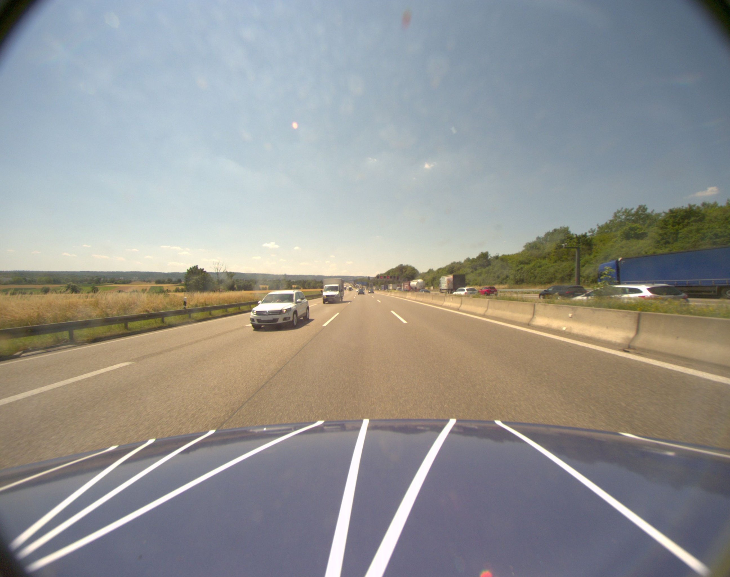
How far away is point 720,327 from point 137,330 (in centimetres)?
1785

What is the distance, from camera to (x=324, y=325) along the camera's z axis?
11911 mm

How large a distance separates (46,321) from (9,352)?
4.22 meters

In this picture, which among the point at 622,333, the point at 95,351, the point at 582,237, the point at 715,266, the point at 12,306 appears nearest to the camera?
the point at 622,333

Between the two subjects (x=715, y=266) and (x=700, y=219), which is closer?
(x=715, y=266)

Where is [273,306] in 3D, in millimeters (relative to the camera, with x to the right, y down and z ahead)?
(-4048, 664, 11156)

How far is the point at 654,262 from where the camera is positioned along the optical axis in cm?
2332

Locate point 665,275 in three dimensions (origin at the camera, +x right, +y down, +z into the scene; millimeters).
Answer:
(26262, -1358, 22552)

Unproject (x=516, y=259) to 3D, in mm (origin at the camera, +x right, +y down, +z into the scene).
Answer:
(42032, -8835, 71879)

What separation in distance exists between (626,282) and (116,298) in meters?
43.3

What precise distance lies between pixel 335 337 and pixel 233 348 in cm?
319

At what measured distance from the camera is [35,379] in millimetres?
5572

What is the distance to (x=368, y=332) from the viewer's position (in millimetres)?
9944

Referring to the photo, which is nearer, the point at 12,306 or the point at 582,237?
the point at 12,306

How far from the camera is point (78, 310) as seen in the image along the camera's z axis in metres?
12.9

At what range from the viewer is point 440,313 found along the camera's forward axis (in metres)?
15.3

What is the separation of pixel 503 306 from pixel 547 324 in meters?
2.82

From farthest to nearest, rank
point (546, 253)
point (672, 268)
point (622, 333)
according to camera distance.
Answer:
point (546, 253) > point (672, 268) > point (622, 333)

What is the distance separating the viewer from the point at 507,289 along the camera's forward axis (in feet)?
155

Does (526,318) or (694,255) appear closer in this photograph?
(526,318)

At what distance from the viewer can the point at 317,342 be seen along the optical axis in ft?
27.0

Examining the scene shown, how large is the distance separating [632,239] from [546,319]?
51846 millimetres

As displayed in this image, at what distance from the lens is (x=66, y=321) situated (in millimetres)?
11316
